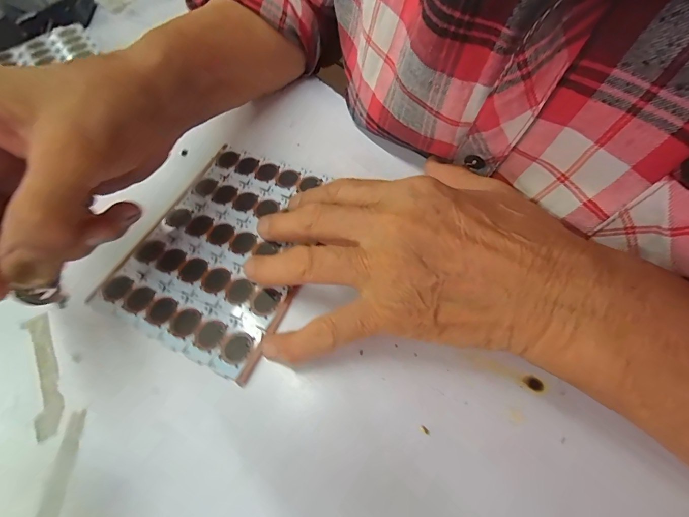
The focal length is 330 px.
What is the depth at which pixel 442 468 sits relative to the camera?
153mm

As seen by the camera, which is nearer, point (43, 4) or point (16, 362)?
point (16, 362)

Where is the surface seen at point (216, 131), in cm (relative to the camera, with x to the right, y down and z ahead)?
(-10.5, -10.5, 27.5)

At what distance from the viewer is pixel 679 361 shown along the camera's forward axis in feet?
0.377

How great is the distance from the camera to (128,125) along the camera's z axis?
0.519 ft

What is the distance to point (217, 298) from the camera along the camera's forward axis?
20.2 cm

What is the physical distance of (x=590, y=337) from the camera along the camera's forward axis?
0.410ft

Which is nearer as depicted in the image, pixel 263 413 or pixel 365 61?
pixel 263 413

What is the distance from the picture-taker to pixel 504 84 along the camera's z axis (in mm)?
154

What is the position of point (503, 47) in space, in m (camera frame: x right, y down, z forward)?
(0.072, -0.095, 0.150)

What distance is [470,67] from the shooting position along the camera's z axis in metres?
0.164

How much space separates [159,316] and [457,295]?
0.168 meters

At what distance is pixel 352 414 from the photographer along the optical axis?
17.2 cm

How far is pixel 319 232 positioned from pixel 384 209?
38mm

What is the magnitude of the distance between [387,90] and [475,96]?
2.48 inches

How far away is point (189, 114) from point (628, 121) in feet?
0.765

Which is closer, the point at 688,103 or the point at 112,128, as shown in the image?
the point at 688,103

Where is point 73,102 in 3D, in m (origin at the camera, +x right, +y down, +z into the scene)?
(-0.116, -0.067, 0.142)

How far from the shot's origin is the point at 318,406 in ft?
0.574

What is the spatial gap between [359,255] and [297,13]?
0.221 metres

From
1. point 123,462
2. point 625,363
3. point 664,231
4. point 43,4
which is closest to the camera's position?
point 625,363

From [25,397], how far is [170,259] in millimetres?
103

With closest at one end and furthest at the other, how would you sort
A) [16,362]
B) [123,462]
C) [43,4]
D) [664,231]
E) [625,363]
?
[625,363]
[664,231]
[123,462]
[16,362]
[43,4]
